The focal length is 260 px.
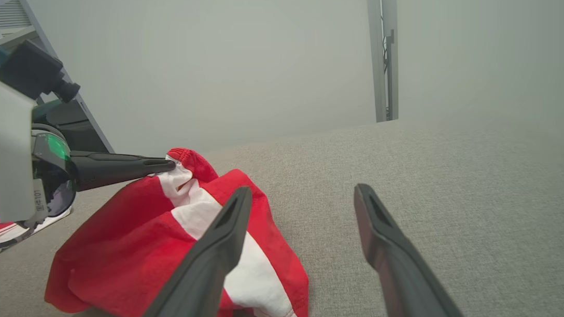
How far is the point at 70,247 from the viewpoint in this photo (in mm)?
240

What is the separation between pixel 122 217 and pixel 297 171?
221 mm

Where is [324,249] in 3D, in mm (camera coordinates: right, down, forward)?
(42, 89, 254)

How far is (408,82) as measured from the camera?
723mm

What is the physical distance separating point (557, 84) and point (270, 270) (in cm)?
95.9

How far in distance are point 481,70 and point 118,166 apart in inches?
34.24

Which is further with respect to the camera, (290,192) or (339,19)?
(339,19)

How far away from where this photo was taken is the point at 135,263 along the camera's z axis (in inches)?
9.10

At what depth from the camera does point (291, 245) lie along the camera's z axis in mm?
267

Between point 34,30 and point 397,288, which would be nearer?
point 397,288

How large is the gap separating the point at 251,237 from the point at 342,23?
2.130 ft

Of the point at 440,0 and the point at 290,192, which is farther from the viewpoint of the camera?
the point at 440,0

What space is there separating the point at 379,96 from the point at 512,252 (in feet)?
2.034

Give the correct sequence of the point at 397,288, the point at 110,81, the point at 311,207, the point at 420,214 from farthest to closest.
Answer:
the point at 110,81 > the point at 311,207 > the point at 420,214 > the point at 397,288

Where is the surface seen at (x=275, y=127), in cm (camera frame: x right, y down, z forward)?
(-1.9, -10.3, 84.6)

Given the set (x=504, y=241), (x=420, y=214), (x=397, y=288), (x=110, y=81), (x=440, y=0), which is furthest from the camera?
(x=110, y=81)

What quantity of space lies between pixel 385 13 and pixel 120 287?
0.767 meters

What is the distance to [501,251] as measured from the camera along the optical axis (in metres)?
0.207

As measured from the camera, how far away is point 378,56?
2.295 feet

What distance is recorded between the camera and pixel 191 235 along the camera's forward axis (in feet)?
0.782

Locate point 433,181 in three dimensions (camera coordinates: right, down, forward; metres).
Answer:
(0.181, 0.028, 0.297)

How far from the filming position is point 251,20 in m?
0.698

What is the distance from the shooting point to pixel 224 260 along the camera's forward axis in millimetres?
81
